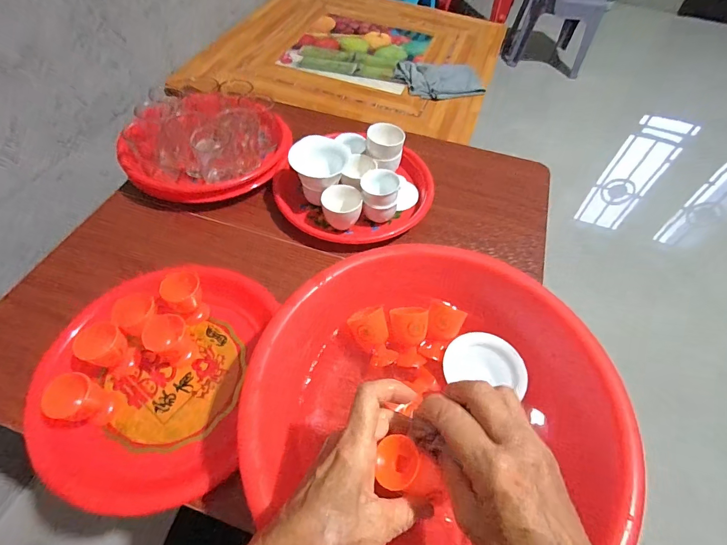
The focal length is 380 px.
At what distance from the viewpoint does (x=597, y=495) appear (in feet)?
0.985

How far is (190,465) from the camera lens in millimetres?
365

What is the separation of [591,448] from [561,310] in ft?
0.404

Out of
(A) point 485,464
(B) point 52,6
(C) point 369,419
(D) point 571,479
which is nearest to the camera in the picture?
(A) point 485,464

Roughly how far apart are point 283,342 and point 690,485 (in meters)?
1.414

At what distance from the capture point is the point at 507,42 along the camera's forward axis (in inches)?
78.38

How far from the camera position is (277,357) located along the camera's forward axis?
0.341 metres

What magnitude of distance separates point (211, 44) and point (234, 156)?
1.880ft

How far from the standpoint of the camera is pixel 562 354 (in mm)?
365

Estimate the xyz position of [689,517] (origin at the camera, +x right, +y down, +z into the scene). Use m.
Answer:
(0.964, 0.722, 1.110)

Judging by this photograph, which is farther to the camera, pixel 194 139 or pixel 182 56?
pixel 182 56

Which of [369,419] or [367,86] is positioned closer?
[369,419]

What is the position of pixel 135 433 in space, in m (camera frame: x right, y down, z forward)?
(-0.233, 0.165, 0.385)

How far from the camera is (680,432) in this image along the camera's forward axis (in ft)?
3.858

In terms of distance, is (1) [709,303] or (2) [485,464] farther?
(1) [709,303]

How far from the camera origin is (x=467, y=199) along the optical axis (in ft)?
2.051

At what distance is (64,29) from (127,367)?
0.606 metres

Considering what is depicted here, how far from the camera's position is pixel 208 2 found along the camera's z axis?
2.987 ft

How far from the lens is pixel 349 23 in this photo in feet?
3.424

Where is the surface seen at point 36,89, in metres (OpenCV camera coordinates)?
(-0.539, -0.302, 0.621)

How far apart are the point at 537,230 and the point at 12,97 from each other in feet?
2.760

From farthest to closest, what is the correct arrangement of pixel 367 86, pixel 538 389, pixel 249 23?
pixel 249 23, pixel 367 86, pixel 538 389

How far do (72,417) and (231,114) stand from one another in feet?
1.456
